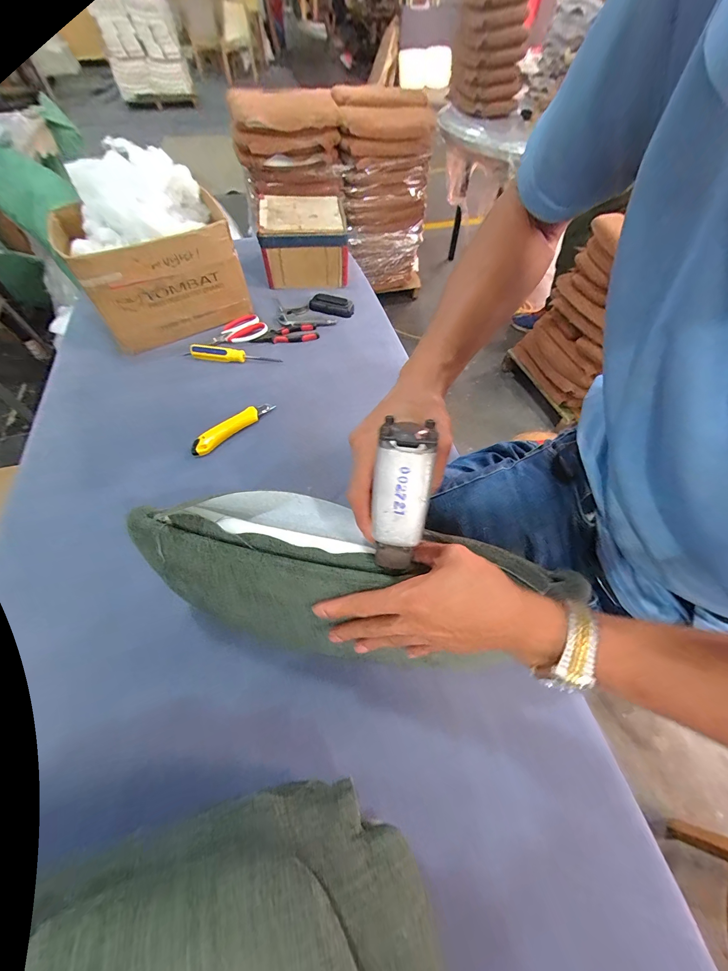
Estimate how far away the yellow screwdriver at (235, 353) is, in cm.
72.0
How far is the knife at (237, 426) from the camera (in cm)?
61.5
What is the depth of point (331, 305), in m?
0.826
